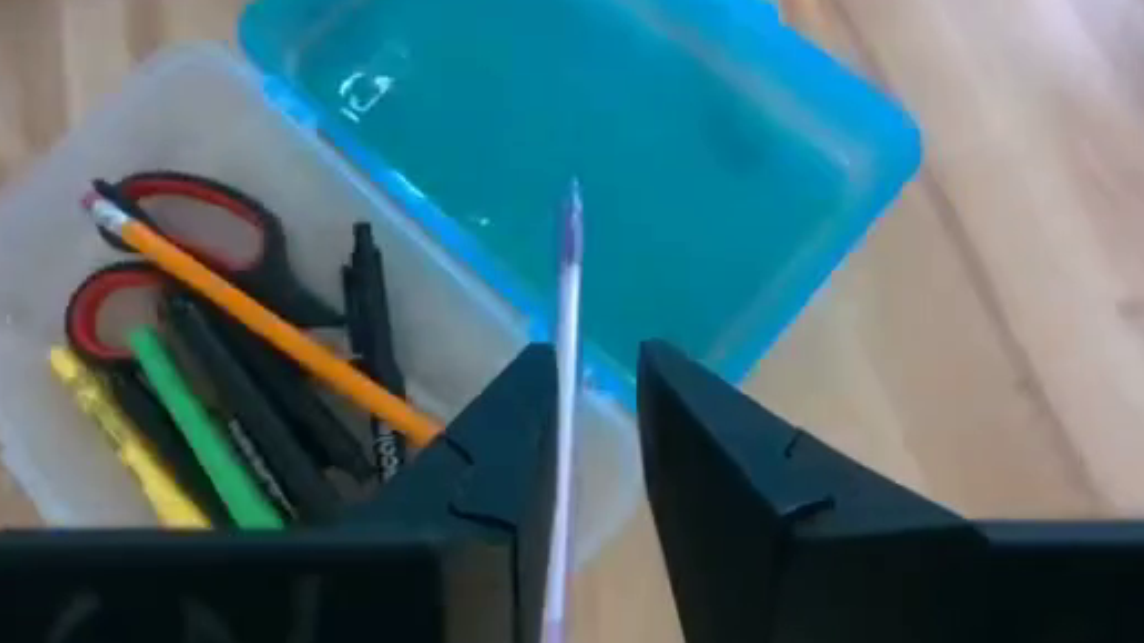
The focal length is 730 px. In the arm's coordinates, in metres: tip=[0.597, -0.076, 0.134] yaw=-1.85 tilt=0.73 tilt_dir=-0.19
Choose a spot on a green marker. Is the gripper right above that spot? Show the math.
Green marker: at (193, 426)
Spot straight below the gripper: (610, 464)
Gap right in the picture ≈ -0.132 m
Gap up in the picture ≈ 0.011 m
Picture right, in the arm's axes = (cos(yaw), sin(yaw)) = (cos(-1.85), sin(-1.85)) = (-0.276, -0.961)
Picture up, in the arm's axes = (-sin(yaw), cos(yaw)) = (0.961, -0.276)
Move = gap right × picture right + gap up × picture up = -0.132 × (-0.276, -0.961) + 0.011 × (0.961, -0.276) = (0.047, 0.124) m
New position = tip + move = (0.597, -0.076) + (0.047, 0.124) = (0.644, 0.048) m
Length of the move = √(0.047² + 0.124²) = 0.133 m
Lined up (within 0.02 m)? 0.133 ≥ 0.02, so no
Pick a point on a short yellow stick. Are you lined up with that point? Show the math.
Short yellow stick: at (118, 444)
Spot straight below the gripper: (610, 464)
Gap right in the picture ≈ -0.159 m
Gap up in the picture ≈ 0.006 m
Picture right, in the arm's axes = (cos(yaw), sin(yaw)) = (cos(-1.85), sin(-1.85)) = (-0.276, -0.961)
Picture up, in the arm's axes = (-sin(yaw), cos(yaw)) = (0.961, -0.276)
Move = gap right × picture right + gap up × picture up = -0.159 × (-0.276, -0.961) + 0.006 × (0.961, -0.276) = (0.050, 0.151) m
New position = tip + move = (0.597, -0.076) + (0.050, 0.151) = (0.647, 0.075) m
Length of the move = √(0.050² + 0.151²) = 0.159 m
Lined up (within 0.02 m)? 0.159 ≥ 0.02, so no
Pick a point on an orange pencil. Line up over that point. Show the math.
Orange pencil: at (260, 324)
Spot straight below the gripper: (610, 464)
Gap right in the picture ≈ -0.111 m
Gap up in the picture ≈ 0.043 m
Picture right, in the arm's axes = (cos(yaw), sin(yaw)) = (cos(-1.85), sin(-1.85)) = (-0.276, -0.961)
Picture up, in the arm's axes = (-sin(yaw), cos(yaw)) = (0.961, -0.276)
Move = gap right × picture right + gap up × picture up = -0.111 × (-0.276, -0.961) + 0.043 × (0.961, -0.276) = (0.072, 0.095) m
New position = tip + move = (0.597, -0.076) + (0.072, 0.095) = (0.669, 0.019) m
Length of the move = √(0.072² + 0.095²) = 0.119 m
Lined up before the move (within 0.02 m)? 0.119 ≥ 0.02, so no
